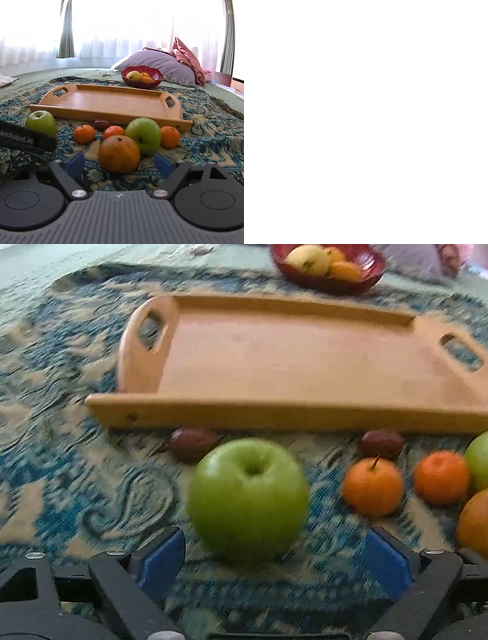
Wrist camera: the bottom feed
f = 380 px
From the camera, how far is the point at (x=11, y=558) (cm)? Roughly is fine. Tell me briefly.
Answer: Roughly 16 cm.
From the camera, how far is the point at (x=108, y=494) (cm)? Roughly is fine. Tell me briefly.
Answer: Roughly 20 cm.
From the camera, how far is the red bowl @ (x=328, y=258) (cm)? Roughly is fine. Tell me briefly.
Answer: Roughly 59 cm.
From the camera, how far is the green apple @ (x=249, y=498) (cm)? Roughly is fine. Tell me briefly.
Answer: Roughly 15 cm.
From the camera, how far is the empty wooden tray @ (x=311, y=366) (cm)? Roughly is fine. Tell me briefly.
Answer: Roughly 33 cm.
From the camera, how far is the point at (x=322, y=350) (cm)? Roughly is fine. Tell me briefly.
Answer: Roughly 37 cm.
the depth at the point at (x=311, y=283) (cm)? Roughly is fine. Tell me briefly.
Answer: Somewhere near 58 cm.
